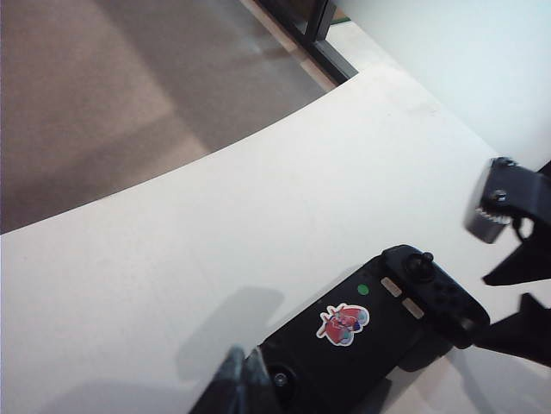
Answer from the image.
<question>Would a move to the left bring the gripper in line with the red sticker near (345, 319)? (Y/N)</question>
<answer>N</answer>
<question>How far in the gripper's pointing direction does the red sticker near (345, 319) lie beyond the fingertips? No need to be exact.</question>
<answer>18 cm</answer>
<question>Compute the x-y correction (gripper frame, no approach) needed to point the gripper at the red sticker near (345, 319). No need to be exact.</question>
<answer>right: 6 cm; down: 17 cm</answer>
